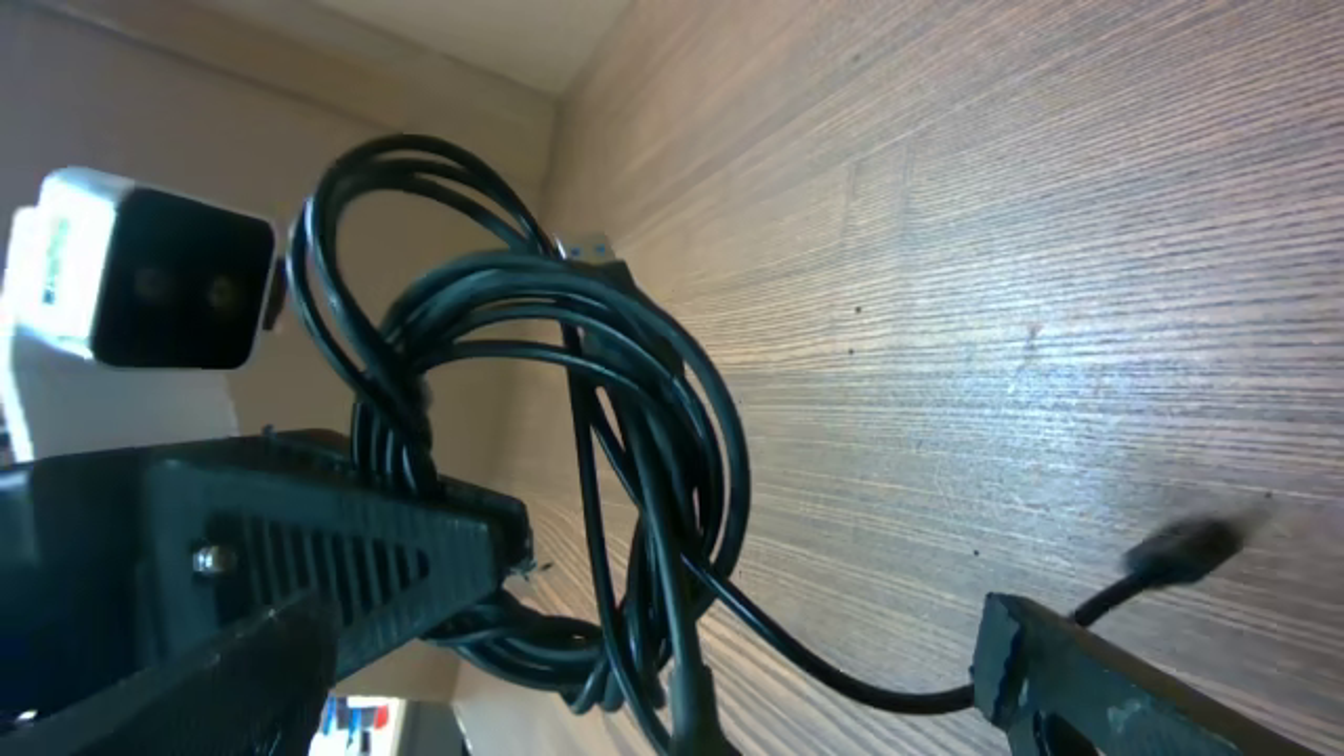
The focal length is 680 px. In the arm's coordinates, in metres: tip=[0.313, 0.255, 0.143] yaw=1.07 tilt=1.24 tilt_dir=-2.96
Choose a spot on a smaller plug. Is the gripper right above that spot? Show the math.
Smaller plug: pixel (1183, 551)
Where the gripper would land: (1226, 645)
Gap right in the image ≈ -0.003 m
Gap up in the image ≈ 0.022 m
Image right, in the arm's axes = (cos(yaw), sin(yaw)) = (cos(1.07), sin(1.07)) = (0.480, 0.877)
Image up, in the arm's axes = (-sin(yaw), cos(yaw)) = (-0.877, 0.480)
Move = gap right × image right + gap up × image up = -0.003 × (0.480, 0.877) + 0.022 × (-0.877, 0.480) = (-0.021, 0.008) m
Target = tip + move = (0.313, 0.255) + (-0.021, 0.008) = (0.292, 0.263) m
Length of the move = √((-0.021)² + 0.008²) = 0.022 m
Lined up (within 0.02 m)? 0.022 ≥ 0.02, so no
